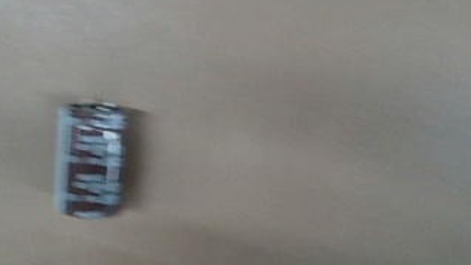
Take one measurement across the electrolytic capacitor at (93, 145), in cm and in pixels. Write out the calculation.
True size ≈ 4.9 cm
Opposite edges: (90, 218), (95, 104)
Apparent size = √((95 − 90)² + (218 − 104)²) = 114 px
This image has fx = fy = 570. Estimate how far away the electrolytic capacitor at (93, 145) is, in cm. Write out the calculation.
Depth = focal length × true size / apparent size = 570 × 4.9 / 114 = 24.5 cm
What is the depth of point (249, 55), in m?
0.258
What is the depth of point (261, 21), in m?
0.256
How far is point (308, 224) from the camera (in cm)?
26.8
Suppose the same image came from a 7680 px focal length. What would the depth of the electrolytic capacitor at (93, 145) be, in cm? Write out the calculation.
Depth = focal length × true size / apparent size = 7680 × 4.9 / 114 = 330.1 cm
